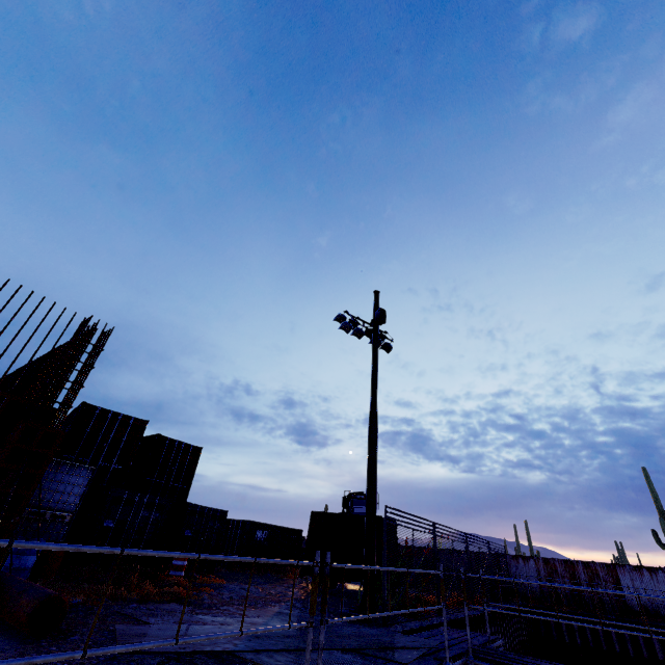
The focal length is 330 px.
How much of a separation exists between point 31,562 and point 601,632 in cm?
2346

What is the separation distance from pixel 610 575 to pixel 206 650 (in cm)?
2377

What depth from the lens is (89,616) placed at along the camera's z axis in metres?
6.07

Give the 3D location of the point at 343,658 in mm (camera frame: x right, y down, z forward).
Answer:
(169, 5059, 5164)

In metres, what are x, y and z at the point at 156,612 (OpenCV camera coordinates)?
(-3.60, 5.72, 6.79)

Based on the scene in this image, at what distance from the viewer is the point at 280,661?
4707 millimetres

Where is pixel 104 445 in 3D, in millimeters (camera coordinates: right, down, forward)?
(-8446, 4175, 12312)

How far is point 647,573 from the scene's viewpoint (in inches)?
699

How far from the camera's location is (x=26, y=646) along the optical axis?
428 centimetres

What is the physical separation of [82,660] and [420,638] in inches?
248

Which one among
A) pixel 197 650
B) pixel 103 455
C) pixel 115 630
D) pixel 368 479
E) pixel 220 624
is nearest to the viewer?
pixel 197 650

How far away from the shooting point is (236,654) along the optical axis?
4.81 metres

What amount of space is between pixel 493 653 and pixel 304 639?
3830mm

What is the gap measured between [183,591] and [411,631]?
236 inches

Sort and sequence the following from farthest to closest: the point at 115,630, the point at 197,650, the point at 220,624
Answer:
1. the point at 220,624
2. the point at 115,630
3. the point at 197,650

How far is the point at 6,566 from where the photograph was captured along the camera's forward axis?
7.46 m

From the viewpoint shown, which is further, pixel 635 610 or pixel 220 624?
pixel 635 610

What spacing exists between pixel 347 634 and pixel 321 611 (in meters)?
4.32

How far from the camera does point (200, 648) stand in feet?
15.7

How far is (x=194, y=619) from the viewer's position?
6.54 m

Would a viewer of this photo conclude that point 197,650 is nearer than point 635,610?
Yes

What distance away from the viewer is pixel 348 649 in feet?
18.5

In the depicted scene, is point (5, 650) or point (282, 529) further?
point (282, 529)
